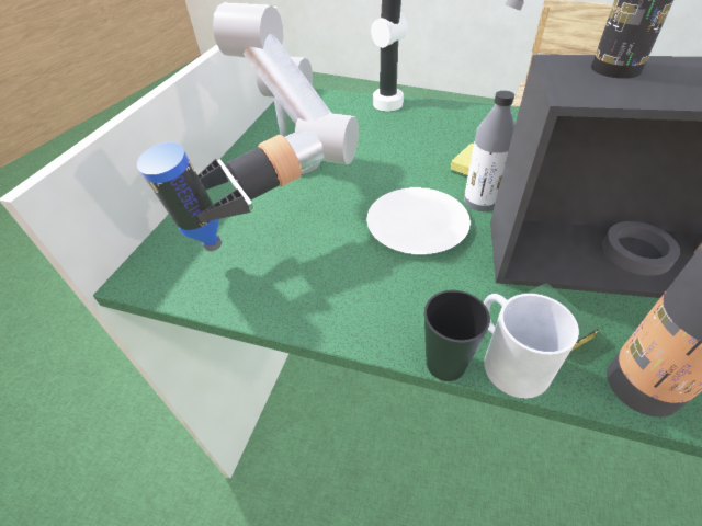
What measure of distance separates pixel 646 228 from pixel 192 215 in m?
0.737

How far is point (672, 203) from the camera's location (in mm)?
695

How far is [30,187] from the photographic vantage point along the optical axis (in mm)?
573

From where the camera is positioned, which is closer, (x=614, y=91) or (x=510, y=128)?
(x=614, y=91)

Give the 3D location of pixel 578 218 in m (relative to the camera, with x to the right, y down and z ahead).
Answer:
(0.407, -0.079, 0.747)

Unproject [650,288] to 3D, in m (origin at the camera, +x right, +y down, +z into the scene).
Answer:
(0.465, 0.040, 0.648)

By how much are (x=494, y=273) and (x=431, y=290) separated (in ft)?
0.374

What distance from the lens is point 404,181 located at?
89.1cm

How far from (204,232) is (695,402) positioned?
70.9 centimetres

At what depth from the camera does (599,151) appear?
2.140ft

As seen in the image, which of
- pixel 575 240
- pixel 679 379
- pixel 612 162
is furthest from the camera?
pixel 575 240

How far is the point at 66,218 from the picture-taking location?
63.4 cm

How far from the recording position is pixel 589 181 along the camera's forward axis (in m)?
0.691

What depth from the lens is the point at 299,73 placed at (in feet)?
2.188

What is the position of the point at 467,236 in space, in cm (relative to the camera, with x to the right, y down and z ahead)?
(21.4, -4.9, 76.5)

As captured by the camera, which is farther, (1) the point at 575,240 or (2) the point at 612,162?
(1) the point at 575,240

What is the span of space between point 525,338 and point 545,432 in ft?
3.465

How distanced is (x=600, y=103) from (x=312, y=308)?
18.41 inches

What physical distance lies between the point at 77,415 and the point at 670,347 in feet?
5.960

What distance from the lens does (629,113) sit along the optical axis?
459mm

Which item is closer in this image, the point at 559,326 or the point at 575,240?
the point at 559,326

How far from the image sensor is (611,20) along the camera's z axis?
0.486m

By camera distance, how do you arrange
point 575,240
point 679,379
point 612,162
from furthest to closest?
1. point 575,240
2. point 612,162
3. point 679,379
